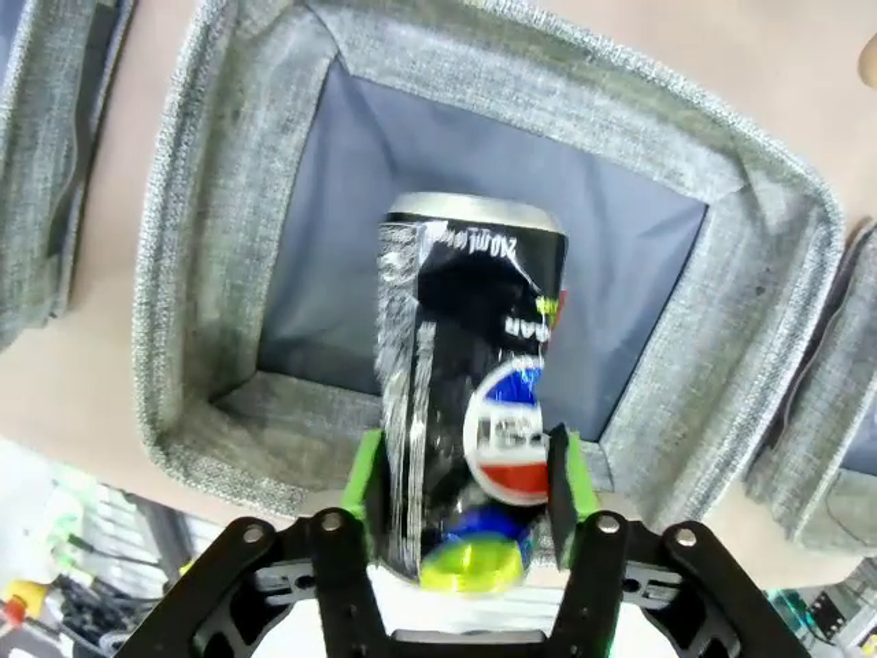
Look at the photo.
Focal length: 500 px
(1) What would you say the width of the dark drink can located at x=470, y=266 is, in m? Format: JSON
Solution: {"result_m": 0.038}
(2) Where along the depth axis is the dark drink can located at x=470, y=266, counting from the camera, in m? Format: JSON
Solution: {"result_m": 0.111}
